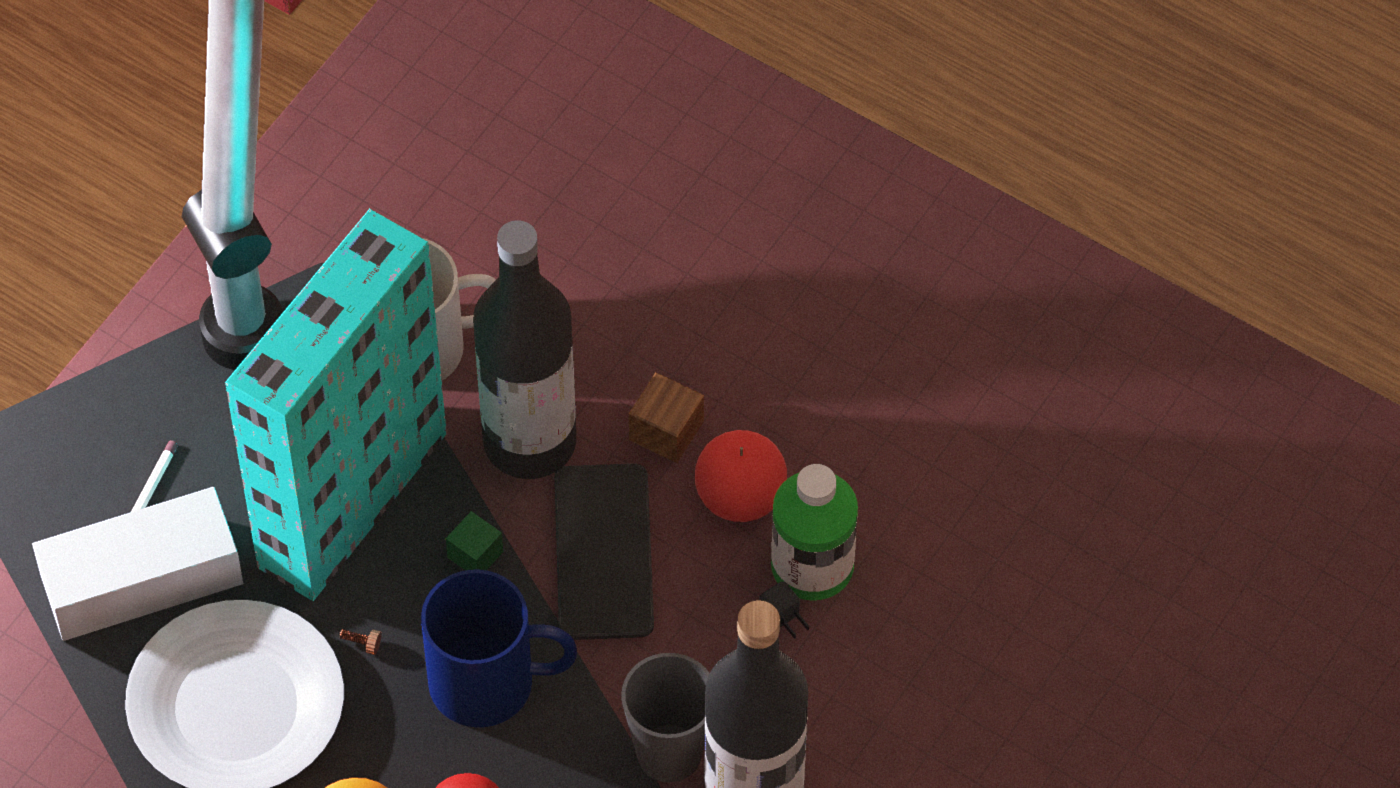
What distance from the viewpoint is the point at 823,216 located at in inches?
146.56

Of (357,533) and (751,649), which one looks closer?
(751,649)

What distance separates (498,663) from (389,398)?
228mm

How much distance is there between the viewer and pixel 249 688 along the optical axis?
3492 mm

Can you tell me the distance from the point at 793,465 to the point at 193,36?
146.4cm

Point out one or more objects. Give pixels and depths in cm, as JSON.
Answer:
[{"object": "bottle", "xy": [524, 363], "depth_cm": 343.9}]

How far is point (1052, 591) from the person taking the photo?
3542mm

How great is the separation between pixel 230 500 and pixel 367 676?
19.6cm

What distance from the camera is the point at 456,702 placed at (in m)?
3.45

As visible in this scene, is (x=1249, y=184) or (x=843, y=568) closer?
(x=843, y=568)

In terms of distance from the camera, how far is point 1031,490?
3.59 m

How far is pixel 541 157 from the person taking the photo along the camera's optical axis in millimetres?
3752

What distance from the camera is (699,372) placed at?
3.65m

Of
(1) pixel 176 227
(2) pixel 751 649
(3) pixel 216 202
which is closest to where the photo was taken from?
(2) pixel 751 649

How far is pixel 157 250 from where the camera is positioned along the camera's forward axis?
4.71m

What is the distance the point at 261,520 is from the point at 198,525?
2.66 inches

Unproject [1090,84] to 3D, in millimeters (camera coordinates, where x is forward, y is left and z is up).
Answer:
(4816, -421, 334)

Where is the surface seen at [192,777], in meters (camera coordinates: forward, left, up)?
(3.438, 0.391, -0.295)
